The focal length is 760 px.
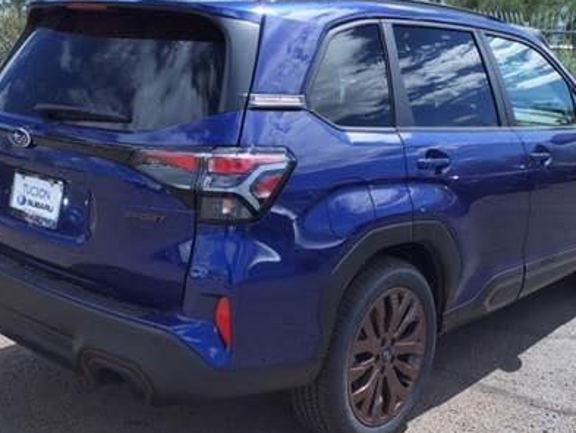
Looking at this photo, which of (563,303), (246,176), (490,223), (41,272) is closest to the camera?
(246,176)

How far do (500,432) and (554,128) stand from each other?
1.73 metres

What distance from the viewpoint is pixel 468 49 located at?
3.65 m

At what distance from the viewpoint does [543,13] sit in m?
22.2

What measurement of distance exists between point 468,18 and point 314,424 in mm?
2109

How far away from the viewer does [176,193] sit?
2457mm

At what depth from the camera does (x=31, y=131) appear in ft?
9.43

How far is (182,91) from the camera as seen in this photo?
2.57 meters

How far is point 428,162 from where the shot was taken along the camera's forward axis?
10.1ft

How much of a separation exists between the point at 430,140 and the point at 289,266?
0.97m

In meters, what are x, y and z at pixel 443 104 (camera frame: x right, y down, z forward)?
(0.70, -0.50, 3.35)

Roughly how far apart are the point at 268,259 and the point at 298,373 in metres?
0.48

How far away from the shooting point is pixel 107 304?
2639 millimetres

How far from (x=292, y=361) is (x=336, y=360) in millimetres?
233

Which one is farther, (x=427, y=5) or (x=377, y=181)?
(x=427, y=5)

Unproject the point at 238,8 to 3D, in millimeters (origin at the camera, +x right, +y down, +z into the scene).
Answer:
(-176, -735, 2650)

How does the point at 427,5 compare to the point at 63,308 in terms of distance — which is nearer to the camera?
the point at 63,308

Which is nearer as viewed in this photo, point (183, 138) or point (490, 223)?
point (183, 138)

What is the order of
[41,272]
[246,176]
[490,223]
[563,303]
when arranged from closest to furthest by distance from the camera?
[246,176] < [41,272] < [490,223] < [563,303]

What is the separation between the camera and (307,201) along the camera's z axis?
2.57 meters

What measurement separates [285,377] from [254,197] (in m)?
0.68

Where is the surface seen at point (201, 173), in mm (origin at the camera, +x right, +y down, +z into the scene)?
(-274, -136, 2423)

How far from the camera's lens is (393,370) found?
124 inches
